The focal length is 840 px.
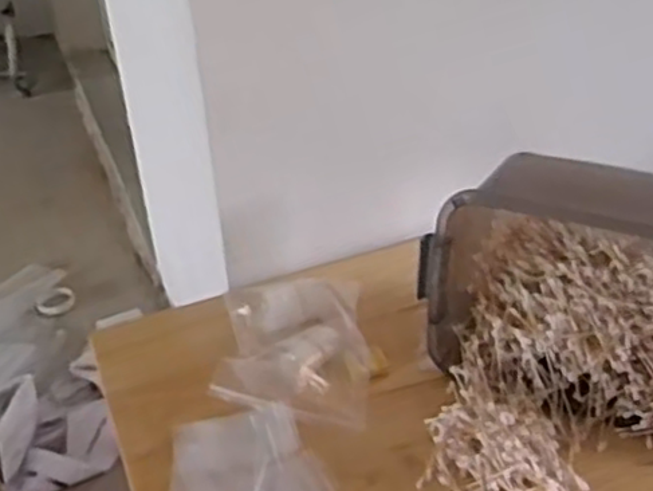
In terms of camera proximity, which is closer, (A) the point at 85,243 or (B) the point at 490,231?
(B) the point at 490,231

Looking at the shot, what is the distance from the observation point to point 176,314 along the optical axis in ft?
3.74

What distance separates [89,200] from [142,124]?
0.79 meters

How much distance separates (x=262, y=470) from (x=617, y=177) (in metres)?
0.53

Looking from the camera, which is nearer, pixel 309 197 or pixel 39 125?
pixel 309 197

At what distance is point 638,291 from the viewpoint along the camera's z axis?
989mm

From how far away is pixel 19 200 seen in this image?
2.58m

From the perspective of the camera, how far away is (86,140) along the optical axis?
8.921 feet

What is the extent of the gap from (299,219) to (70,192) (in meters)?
1.57

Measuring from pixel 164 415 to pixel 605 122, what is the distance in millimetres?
1509

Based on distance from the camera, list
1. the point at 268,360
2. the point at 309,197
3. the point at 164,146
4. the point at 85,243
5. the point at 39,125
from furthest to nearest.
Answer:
the point at 39,125 → the point at 85,243 → the point at 164,146 → the point at 309,197 → the point at 268,360

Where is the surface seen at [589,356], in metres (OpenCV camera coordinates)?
(0.313, 0.132, 0.981)

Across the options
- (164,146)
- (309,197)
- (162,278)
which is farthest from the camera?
(162,278)

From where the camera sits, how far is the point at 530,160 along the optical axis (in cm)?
104.7

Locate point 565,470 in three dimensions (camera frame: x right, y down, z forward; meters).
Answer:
(0.259, 0.244, 0.893)

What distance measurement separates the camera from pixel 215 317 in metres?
1.13

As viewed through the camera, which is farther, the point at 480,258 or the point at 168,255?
the point at 168,255

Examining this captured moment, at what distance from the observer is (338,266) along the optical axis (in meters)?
1.26

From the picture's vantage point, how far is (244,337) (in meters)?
1.11

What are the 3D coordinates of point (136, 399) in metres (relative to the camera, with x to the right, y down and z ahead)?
(-0.233, 0.190, 1.054)

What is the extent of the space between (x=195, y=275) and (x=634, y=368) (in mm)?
1109

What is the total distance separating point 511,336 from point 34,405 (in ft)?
3.68

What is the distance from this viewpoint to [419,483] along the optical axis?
2.975ft
